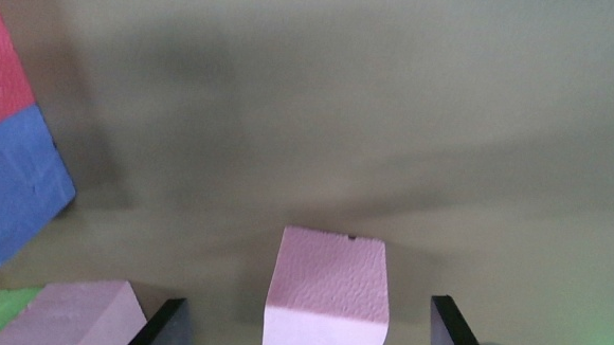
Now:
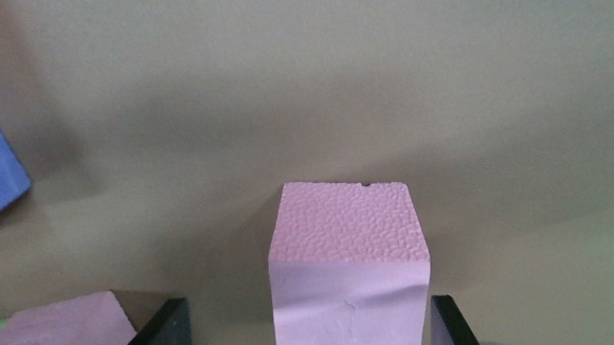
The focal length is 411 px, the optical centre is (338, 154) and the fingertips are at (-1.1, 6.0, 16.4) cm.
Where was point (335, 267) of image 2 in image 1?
[315, 318]
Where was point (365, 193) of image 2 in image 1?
[350, 247]
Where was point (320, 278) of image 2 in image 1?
[303, 324]
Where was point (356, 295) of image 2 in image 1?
[328, 339]
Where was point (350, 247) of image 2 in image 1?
[330, 302]
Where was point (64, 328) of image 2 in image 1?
[89, 310]
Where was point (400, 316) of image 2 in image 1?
out of view
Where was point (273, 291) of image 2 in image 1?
[266, 327]
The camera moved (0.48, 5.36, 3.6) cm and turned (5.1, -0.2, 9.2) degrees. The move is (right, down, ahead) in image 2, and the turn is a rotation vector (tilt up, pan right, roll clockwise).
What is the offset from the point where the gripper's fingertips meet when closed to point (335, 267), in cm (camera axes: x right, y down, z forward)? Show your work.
Same point in image 1: (315, 318)
Lens distortion: small
Corrected for the turn = (315, 318) rotated by (-5.1, 0.2, -9.2) degrees = (346, 363)
Shift in y = 363 − 267 = 96 px
Pixels from centre = 363 − 154 = 209 px
Depth = (focal length × move down − pixels from centre × move ahead) ÷ shift = (411 × 5.36 − 209 × 3.6) ÷ 96 = (2202.96 − 752.4) ÷ 96 = 1450.56 ÷ 96 = 15.1 cm
Right of the camera = (x − centre x) × depth ÷ focal length = (335 − 338) × 15.1 ÷ 411 = -0.1 cm
Down from the camera = (y − centre y) × depth ÷ focal length = (267 − 154) × 15.1 ÷ 411 = 4.2 cm
Offset = (right, down, depth) − fingertips = (-0.1, 4.2, 15.1) − (-1.1, 6.0, 16.4) = (1.0, -1.8, -1.3) cm
Between the fingers? no
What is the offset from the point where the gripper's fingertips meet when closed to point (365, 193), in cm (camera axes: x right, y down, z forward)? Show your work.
Same point in image 1: (350, 247)
Lens distortion: small
Corrected for the turn = (350, 247) rotated by (-5.1, 0.2, -9.2) degrees = (370, 283)
Shift in y = 283 − 193 = 90 px
Pixels from centre = 283 − 154 = 129 px
Depth = (focal length × move down − pixels from centre × move ahead) ÷ shift = (411 × 5.36 − 129 × 3.6) ÷ 90 = (2202.96 − 464.4) ÷ 90 = 1738.56 ÷ 90 = 19.3 cm
Right of the camera = (x − centre x) × depth ÷ focal length = (365 − 338) × 19.3 ÷ 411 = 1.3 cm
Down from the camera = (y − centre y) × depth ÷ focal length = (193 − 154) × 19.3 ÷ 411 = 1.8 cm
Offset = (right, down, depth) − fingertips = (1.3, 1.8, 19.3) − (-1.1, 6.0, 16.4) = (2.4, -4.2, 2.9) cm
Between the fingers? no
